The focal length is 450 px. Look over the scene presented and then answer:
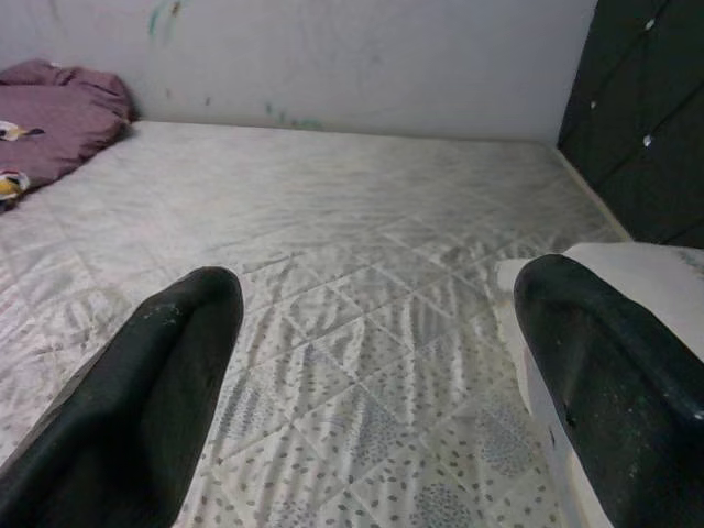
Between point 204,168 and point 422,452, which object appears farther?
point 204,168

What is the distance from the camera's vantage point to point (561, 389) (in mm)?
83

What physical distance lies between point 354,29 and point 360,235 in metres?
0.653

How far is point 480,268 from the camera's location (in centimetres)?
76.3

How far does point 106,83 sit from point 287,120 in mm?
512

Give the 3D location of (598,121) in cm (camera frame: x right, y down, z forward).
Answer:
(55.7, -32.1, 101.6)

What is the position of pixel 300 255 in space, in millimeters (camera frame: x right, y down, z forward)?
(-94, -12, 780)

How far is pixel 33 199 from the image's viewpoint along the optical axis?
92.4 centimetres

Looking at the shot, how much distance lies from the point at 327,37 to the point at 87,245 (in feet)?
2.630

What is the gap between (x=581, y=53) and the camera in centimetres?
112.8

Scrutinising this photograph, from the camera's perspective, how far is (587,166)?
1.052 meters

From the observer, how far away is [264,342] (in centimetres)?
61.0

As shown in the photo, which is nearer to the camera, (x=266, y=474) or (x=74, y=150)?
(x=266, y=474)

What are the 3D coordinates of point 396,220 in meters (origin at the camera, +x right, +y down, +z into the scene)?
(0.083, -0.083, 0.886)

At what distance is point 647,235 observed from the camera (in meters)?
0.814

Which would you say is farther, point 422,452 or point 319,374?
point 319,374

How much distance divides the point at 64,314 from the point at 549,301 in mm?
726

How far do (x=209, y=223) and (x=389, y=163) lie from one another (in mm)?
479

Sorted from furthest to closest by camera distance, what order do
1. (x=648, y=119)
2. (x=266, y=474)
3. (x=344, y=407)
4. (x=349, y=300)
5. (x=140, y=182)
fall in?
(x=140, y=182), (x=648, y=119), (x=349, y=300), (x=344, y=407), (x=266, y=474)

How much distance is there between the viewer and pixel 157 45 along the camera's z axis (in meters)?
1.248

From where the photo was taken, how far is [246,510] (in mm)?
428

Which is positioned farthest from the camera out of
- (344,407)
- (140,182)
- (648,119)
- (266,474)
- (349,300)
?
(140,182)

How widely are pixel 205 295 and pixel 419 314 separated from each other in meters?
0.601
